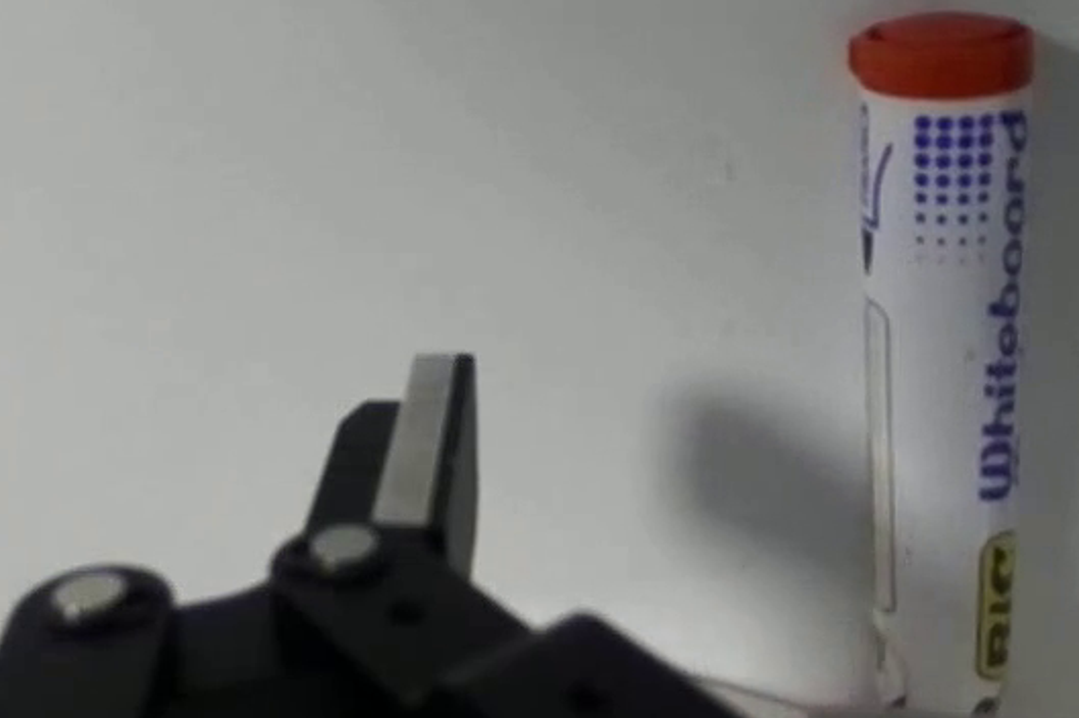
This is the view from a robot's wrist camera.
The marker is approximately 2.0 cm in width.
